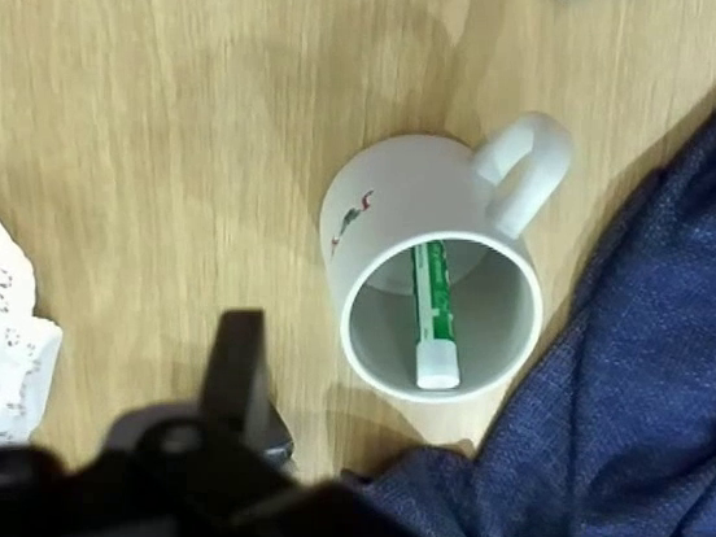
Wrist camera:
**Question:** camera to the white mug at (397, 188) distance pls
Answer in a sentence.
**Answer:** The white mug at (397, 188) has a depth from the camera of 417 mm.

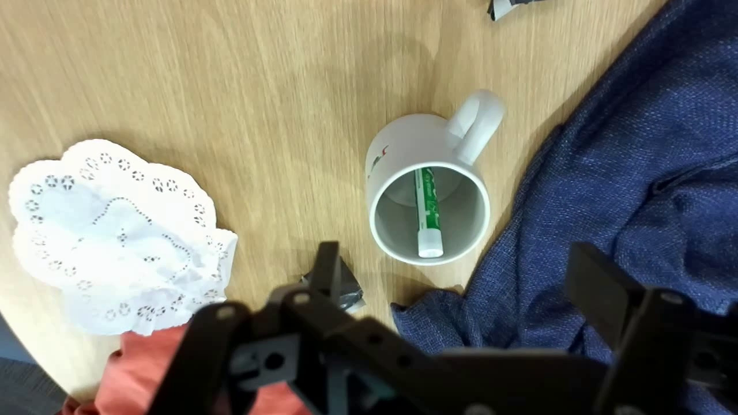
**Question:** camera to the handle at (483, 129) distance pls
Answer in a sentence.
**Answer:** The handle at (483, 129) has a depth from the camera of 288 mm.

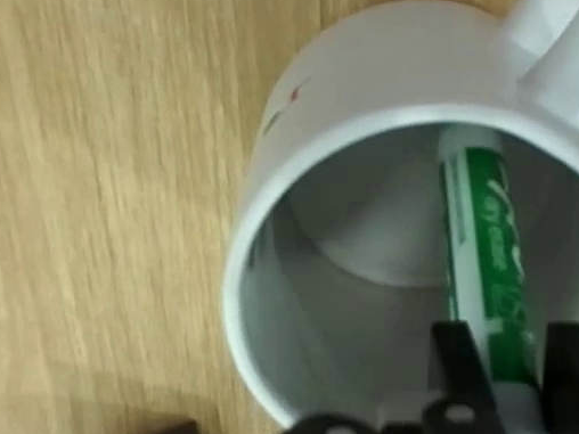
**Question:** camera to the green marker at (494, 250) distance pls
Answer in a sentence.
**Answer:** The green marker at (494, 250) has a depth from the camera of 181 mm.

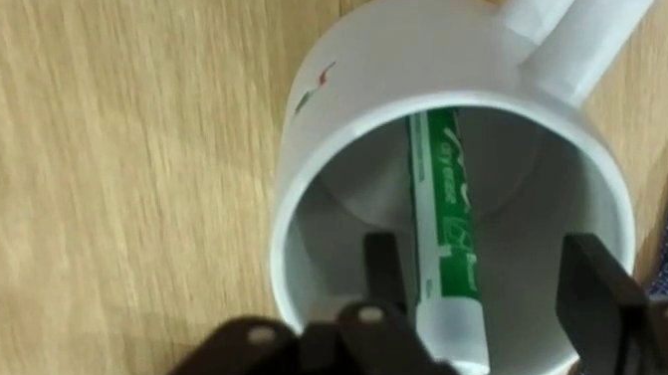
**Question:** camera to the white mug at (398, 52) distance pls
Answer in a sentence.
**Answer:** The white mug at (398, 52) has a depth from the camera of 181 mm.

